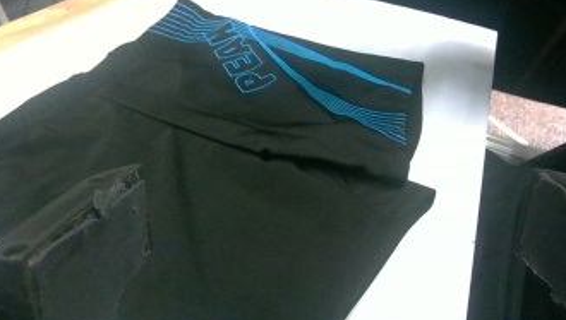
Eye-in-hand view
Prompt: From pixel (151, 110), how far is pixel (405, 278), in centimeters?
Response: 26cm.

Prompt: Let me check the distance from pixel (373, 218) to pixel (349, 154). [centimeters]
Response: 6cm.

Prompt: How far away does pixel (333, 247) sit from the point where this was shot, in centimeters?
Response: 25cm.

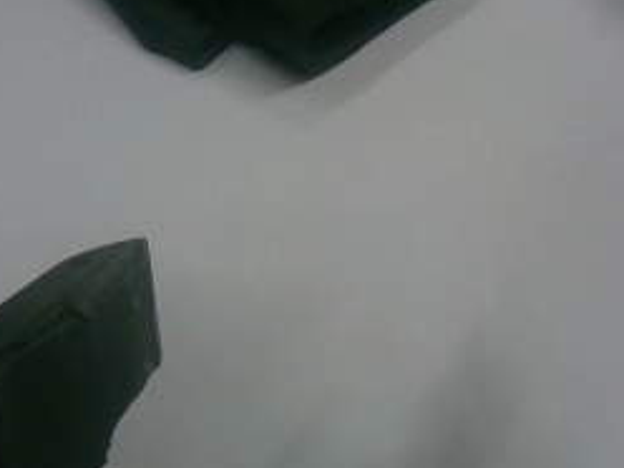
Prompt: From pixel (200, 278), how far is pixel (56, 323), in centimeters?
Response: 10cm.

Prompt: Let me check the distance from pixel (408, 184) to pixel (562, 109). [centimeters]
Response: 11cm.

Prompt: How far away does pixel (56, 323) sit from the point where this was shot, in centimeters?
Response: 7cm.

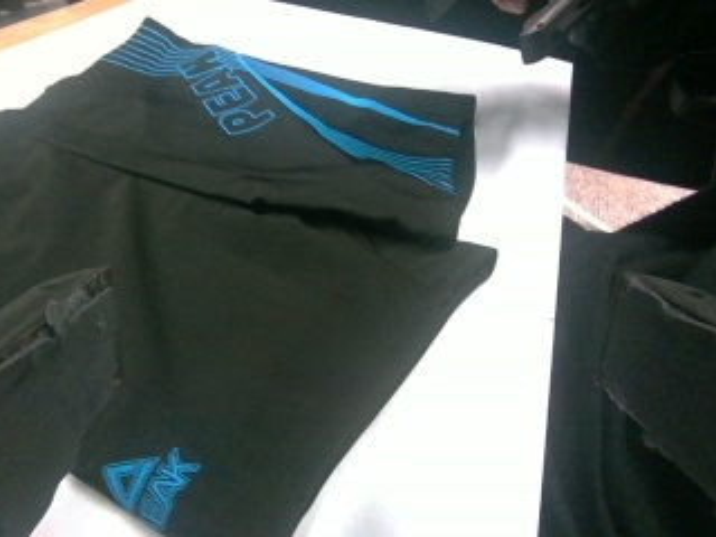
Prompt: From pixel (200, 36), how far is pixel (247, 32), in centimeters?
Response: 5cm.

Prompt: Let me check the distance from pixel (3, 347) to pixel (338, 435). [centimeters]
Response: 15cm.

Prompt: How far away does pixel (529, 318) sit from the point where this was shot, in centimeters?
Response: 26cm.

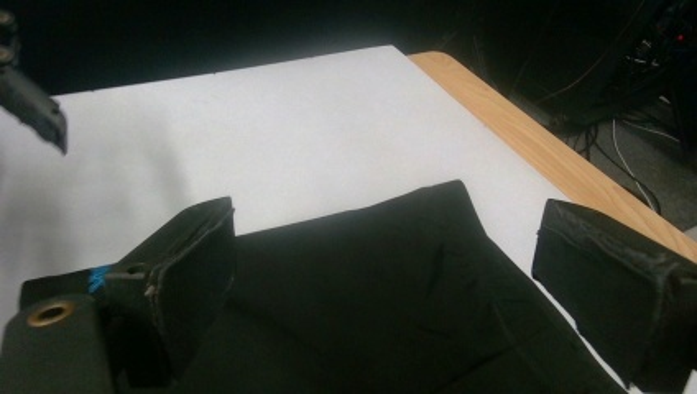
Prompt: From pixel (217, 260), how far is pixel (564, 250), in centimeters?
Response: 8cm.

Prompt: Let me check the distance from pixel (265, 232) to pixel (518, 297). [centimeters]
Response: 19cm.

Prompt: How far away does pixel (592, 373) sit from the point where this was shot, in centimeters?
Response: 22cm.

